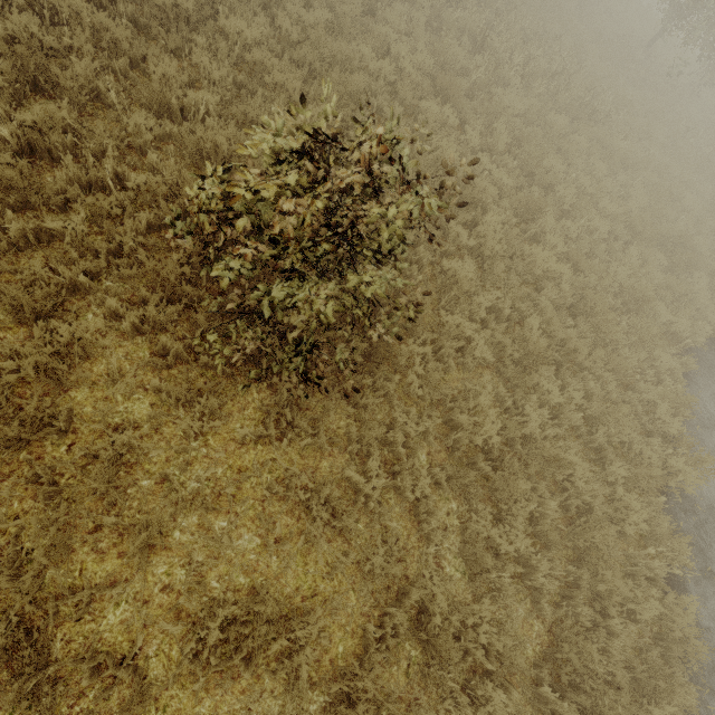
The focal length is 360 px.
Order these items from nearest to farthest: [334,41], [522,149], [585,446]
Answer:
[585,446] < [334,41] < [522,149]

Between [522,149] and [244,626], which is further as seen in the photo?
[522,149]

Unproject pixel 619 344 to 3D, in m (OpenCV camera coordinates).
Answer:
(5.38, -0.26, 7.34)

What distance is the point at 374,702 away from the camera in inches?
132

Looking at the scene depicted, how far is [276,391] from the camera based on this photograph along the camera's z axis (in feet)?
14.4

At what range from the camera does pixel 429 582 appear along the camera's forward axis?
357 centimetres

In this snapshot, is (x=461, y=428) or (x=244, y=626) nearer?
(x=244, y=626)

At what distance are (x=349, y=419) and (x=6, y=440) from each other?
128 inches

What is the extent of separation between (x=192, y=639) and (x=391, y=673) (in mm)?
2016

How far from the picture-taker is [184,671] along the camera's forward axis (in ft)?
10.1

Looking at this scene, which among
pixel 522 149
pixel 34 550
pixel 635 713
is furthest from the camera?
pixel 522 149

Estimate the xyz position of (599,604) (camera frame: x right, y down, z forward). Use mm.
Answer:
(3116, 3188, 4605)

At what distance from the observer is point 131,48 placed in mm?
5426

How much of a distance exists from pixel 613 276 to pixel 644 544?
5452 mm

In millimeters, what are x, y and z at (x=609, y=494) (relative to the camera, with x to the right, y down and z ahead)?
(4085, 2219, 5797)

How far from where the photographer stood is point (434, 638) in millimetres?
3646

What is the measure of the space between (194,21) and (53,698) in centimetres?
914

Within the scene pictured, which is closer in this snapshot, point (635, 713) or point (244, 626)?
point (244, 626)

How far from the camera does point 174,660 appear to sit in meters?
3.08

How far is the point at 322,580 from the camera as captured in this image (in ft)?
12.3

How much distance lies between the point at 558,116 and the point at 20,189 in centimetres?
1192

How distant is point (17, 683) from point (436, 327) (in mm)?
5465

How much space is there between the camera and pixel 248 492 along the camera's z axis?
382 cm
